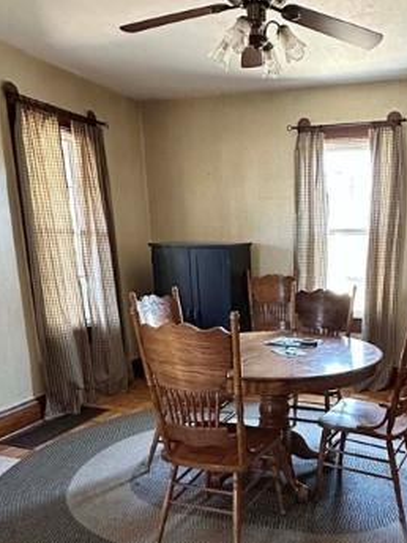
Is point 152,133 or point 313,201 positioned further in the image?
point 152,133

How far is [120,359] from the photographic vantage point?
4.33 m

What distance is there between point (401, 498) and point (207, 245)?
2.70 metres

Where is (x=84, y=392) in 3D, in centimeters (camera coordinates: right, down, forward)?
(-89, 99, 395)

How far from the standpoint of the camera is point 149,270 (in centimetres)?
501

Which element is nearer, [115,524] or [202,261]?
[115,524]

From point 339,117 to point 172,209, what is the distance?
1.78m

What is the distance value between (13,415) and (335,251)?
2.81 m

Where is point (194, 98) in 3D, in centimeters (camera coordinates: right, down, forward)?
(0, -148, 479)

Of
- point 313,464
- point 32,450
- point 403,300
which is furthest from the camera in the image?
point 403,300

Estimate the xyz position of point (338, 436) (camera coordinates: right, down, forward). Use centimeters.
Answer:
(86, 106, 286)

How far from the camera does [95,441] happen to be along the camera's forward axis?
3.21 m

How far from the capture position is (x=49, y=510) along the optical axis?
2.39m

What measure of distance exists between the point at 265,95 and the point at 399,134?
4.03 feet

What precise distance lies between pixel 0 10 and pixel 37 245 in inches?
53.0

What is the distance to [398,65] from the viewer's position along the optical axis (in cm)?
361

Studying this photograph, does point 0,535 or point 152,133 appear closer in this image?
point 0,535

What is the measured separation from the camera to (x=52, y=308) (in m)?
3.82

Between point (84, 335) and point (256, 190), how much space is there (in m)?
1.94

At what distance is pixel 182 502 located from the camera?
232 centimetres

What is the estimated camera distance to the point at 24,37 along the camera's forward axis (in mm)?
3581

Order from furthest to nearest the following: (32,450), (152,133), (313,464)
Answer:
1. (152,133)
2. (32,450)
3. (313,464)

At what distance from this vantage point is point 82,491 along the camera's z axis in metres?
2.54
